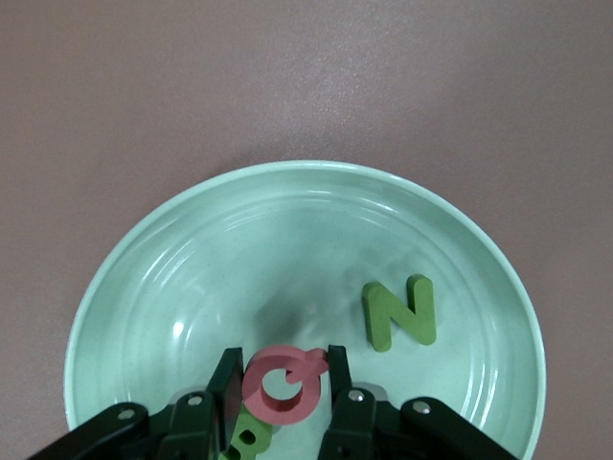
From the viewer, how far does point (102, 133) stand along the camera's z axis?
16.0cm

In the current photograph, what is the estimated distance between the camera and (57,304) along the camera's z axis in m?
0.172

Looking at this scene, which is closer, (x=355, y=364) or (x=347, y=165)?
(x=347, y=165)

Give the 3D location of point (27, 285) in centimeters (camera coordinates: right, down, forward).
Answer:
(-13.1, 2.5, 17.1)

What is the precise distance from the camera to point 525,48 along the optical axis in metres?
0.156

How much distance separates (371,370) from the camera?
175 mm

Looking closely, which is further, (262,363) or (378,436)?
(262,363)

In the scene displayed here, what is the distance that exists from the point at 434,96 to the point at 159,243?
0.132 m

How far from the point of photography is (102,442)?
9.6cm

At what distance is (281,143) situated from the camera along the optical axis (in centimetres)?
16.1

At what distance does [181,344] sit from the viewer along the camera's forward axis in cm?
17.2

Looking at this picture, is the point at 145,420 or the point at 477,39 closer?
the point at 145,420

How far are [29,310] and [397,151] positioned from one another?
0.609 ft

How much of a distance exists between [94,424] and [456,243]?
140 mm

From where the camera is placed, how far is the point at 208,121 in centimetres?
16.0

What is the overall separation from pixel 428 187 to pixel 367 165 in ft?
0.096

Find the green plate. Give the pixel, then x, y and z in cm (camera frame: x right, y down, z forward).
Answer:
[172, 287], at (-6.1, 2.5, 16.6)

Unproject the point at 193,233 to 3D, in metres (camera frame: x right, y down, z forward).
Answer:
(-0.049, 0.001, 0.158)
